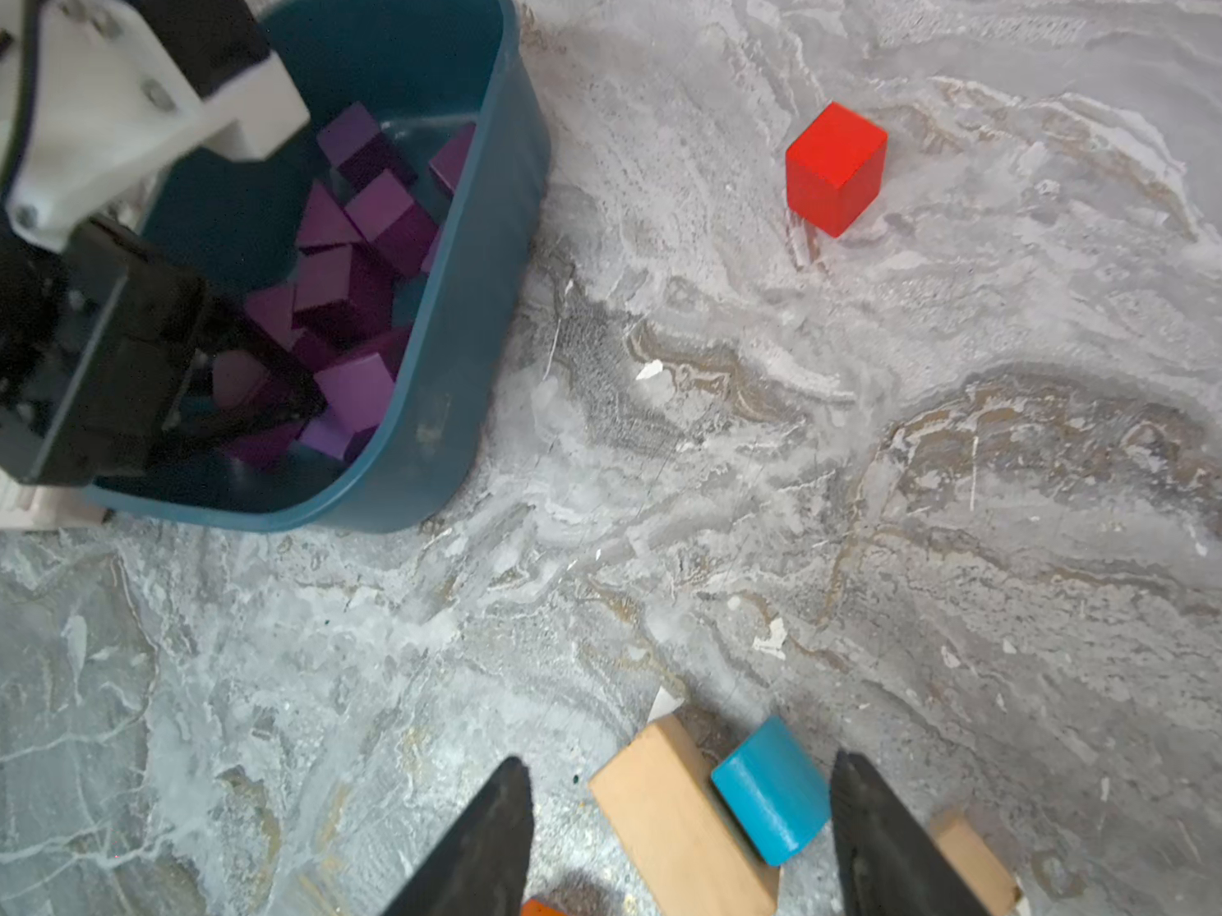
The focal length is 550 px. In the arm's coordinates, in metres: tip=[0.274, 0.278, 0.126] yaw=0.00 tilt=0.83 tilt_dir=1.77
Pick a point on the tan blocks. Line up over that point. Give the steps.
Tan blocks: at (681, 851)
Where the gripper would land: (749, 743)
Error right in the picture: about -0.021 m
Error up in the picture: about -0.028 m
Picture right, in the arm's axes = (cos(yaw), sin(yaw)) = (cos(0.00), sin(0.00)) = (1.000, 0.000)
Picture up, in the arm's axes = (-sin(yaw), cos(yaw)) = (0.000, 1.000)
Move = error right * picture right + error up * picture up = -0.021 * (1.000, 0.000) + (-0.028) * (0.000, 1.000) = (-0.021, -0.028) m
Goal = tip + move = (0.274, 0.278) + (-0.021, -0.028) = (0.253, 0.250) m
Length of the move = sqrt((-0.021)^2 + (-0.028)^2) = 0.035 m
Already lined up (within 0.02 m)? 0.035 >= 0.02, so no
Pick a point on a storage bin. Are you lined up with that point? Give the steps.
Storage bin: at (486, 315)
Where the gripper would land: (749, 743)
Error right in the picture: about -0.109 m
Error up in the picture: about 0.159 m
Picture right, in the arm's axes = (cos(yaw), sin(yaw)) = (cos(0.00), sin(0.00)) = (1.000, 0.000)
Picture up, in the arm's axes = (-sin(yaw), cos(yaw)) = (0.000, 1.000)
Move = error right * picture right + error up * picture up = -0.109 * (1.000, 0.000) + 0.159 * (0.000, 1.000) = (-0.109, 0.159) m
Goal = tip + move = (0.274, 0.278) + (-0.109, 0.159) = (0.165, 0.437) m
Length of the move = sqrt((-0.109)^2 + 0.159^2) = 0.193 m
Lined up (within 0.02 m)? 0.193 >= 0.02, so no
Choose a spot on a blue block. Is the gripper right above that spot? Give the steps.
Blue block: at (772, 795)
Where the gripper would land: (749, 743)
Error right in the picture: about 0.007 m
Error up in the picture: about -0.013 m
Picture right, in the arm's axes = (cos(yaw), sin(yaw)) = (cos(0.00), sin(0.00)) = (1.000, 0.000)
Picture up, in the arm's axes = (-sin(yaw), cos(yaw)) = (0.000, 1.000)
Move = error right * picture right + error up * picture up = 0.007 * (1.000, 0.000) + (-0.013) * (0.000, 1.000) = (0.007, -0.013) m
Goal = tip + move = (0.274, 0.278) + (0.007, -0.013) = (0.281, 0.265) m
Length of the move = sqrt(0.007^2 + (-0.013)^2) = 0.015 m
Lined up (within 0.02 m)? 0.015 < 0.02, so yes
